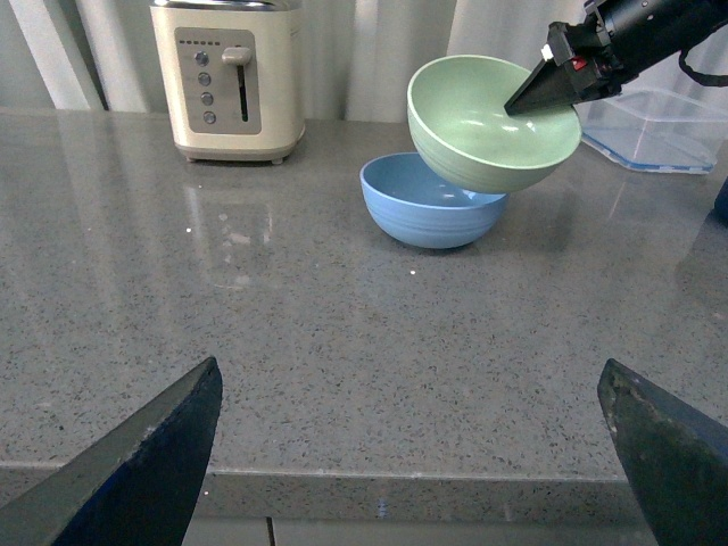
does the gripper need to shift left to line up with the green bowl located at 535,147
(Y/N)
N
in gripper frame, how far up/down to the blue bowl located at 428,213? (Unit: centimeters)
For the arm to point straight at the blue bowl located at 428,213, its up/down shift in the end effector's frame is 6.3 centimeters down.
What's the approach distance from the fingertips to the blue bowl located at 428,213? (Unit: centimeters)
Along the tool axis, the blue bowl located at 428,213 sits beyond the tool tip by 25.6 centimeters.
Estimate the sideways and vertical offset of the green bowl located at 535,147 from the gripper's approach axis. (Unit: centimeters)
To line the gripper up with the green bowl located at 535,147 in its own frame, it should move 14.3 centimeters to the right and 2.9 centimeters down.
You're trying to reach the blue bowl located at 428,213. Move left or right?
Measured against the claw, the blue bowl located at 428,213 lies right.
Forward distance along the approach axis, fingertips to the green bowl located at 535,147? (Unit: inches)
The green bowl located at 535,147 lies ahead of the gripper tips, along the gripper axis, by 12.8 inches.
